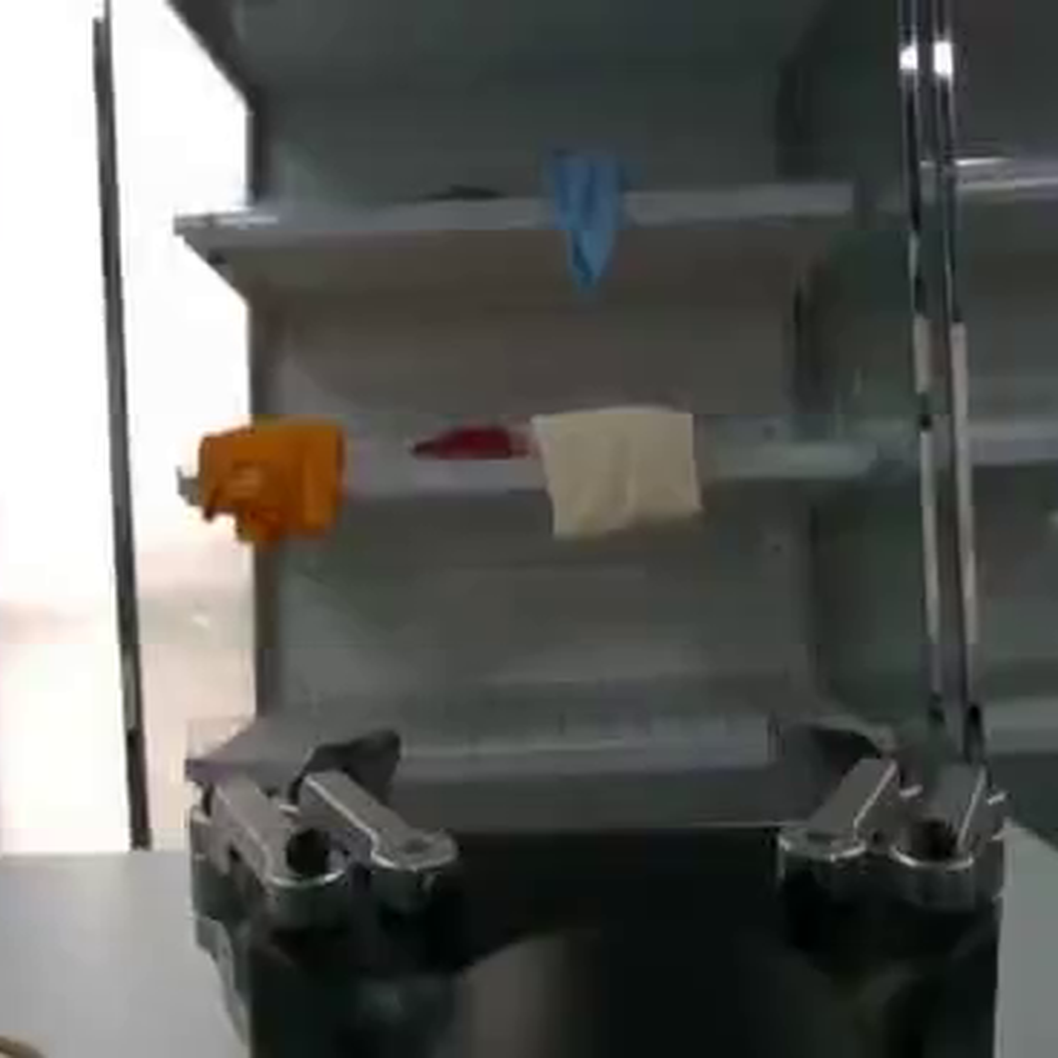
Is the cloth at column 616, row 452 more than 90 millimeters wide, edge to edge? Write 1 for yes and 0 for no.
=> 1
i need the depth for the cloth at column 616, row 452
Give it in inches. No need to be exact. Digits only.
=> 47
